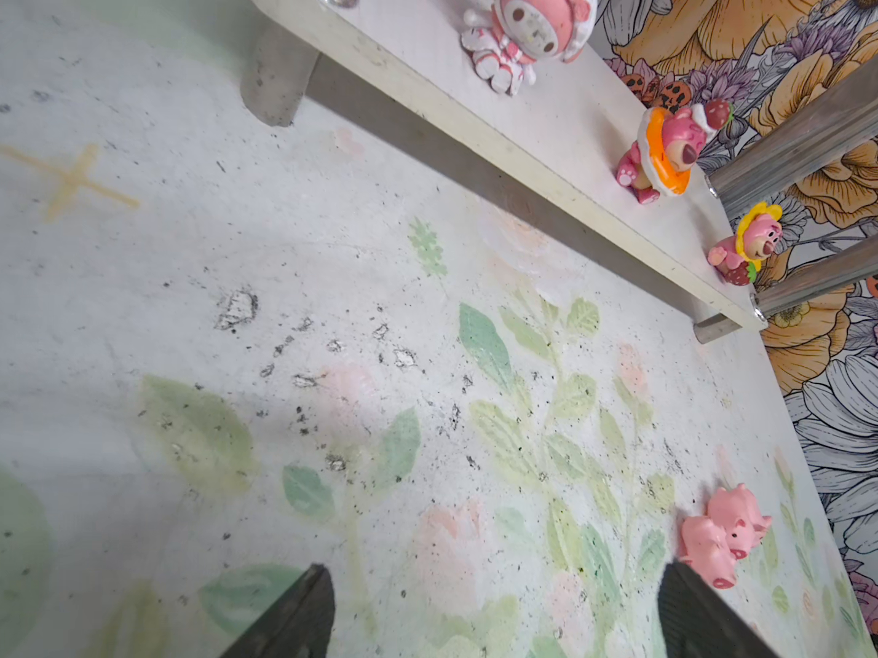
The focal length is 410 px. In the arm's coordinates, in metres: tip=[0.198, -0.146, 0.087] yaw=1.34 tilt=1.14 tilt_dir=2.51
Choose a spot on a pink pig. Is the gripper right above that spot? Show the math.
Pink pig: pixel (734, 513)
Spot straight below the gripper: (348, 602)
Offset right in the picture ≈ 0.290 m
Offset up in the picture ≈ 0.059 m
Picture right, in the arm's axes = (cos(yaw), sin(yaw)) = (cos(1.34), sin(1.34)) = (0.229, 0.973)
Picture up, in the arm's axes = (-sin(yaw), cos(yaw)) = (-0.973, 0.229)
Move = offset right · picture right + offset up · picture up = 0.290 · (0.229, 0.973) + 0.059 · (-0.973, 0.229) = (0.009, 0.296) m
New position = tip + move = (0.198, -0.146) + (0.009, 0.296) = (0.207, 0.150) m
Length of the move = √(0.009² + 0.296²) = 0.296 m
Lined up (within 0.02 m)? 0.296 ≥ 0.02, so no
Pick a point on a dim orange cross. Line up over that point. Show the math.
Dim orange cross: pixel (74, 180)
Spot straight below the gripper: (348, 602)
Offset right in the picture ≈ -0.115 m
Offset up in the picture ≈ 0.113 m
Picture right, in the arm's axes = (cos(yaw), sin(yaw)) = (cos(1.34), sin(1.34)) = (0.229, 0.973)
Picture up, in the arm's axes = (-sin(yaw), cos(yaw)) = (-0.973, 0.229)
Move = offset right · picture right + offset up · picture up = -0.115 · (0.229, 0.973) + 0.113 · (-0.973, 0.229) = (-0.136, -0.086) m
New position = tip + move = (0.198, -0.146) + (-0.136, -0.086) = (0.062, -0.232) m
Length of the move = √((-0.136)² + (-0.086)²) = 0.161 m
Lined up before the move (within 0.02 m)? 0.161 ≥ 0.02, so no
